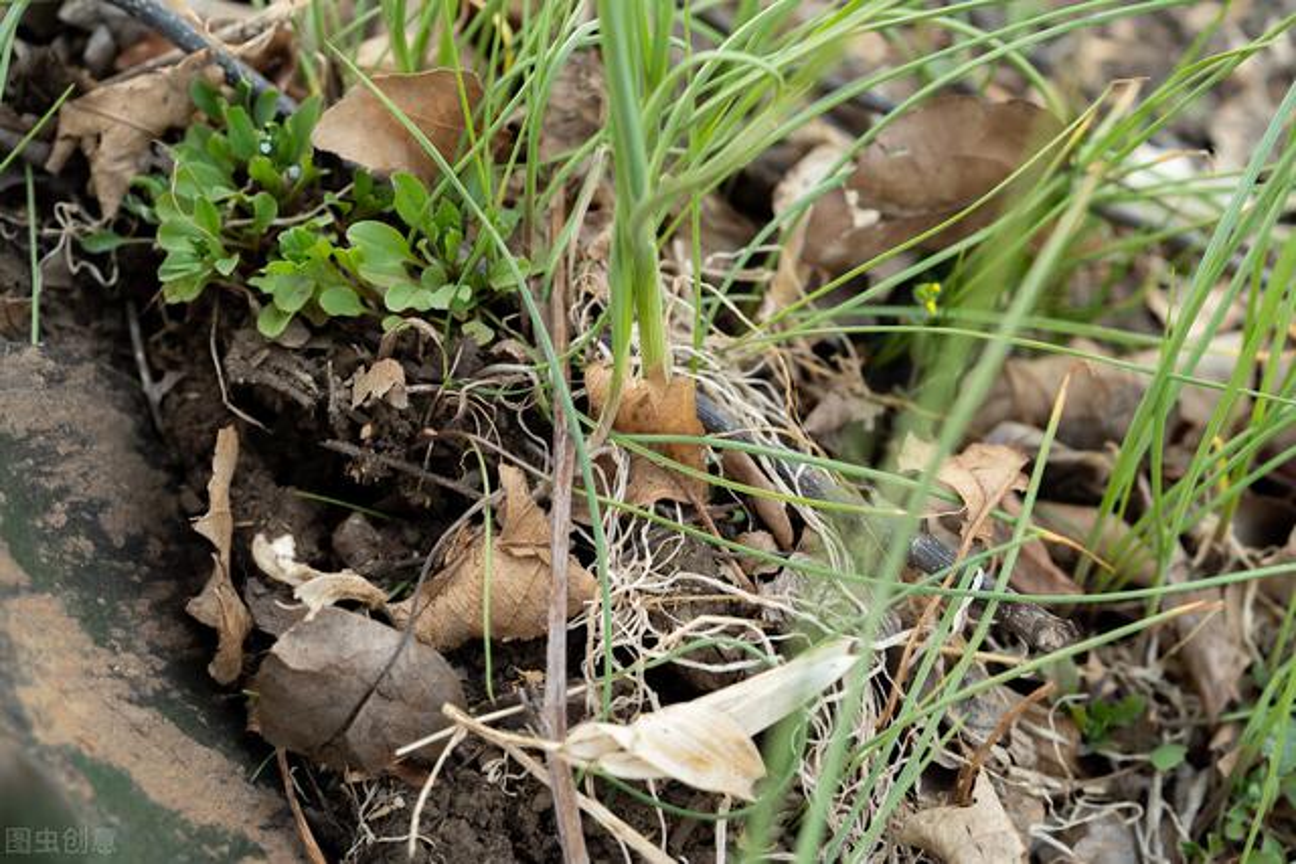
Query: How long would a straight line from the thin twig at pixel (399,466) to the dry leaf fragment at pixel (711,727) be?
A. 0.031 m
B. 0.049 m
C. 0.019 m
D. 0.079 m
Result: D
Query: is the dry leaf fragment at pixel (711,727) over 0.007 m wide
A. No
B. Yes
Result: B
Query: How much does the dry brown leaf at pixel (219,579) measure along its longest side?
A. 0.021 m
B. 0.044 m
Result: B
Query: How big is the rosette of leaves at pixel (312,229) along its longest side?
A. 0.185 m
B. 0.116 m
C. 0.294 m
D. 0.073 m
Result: D
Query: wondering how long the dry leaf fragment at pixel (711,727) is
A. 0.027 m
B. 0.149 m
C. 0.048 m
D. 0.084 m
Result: C
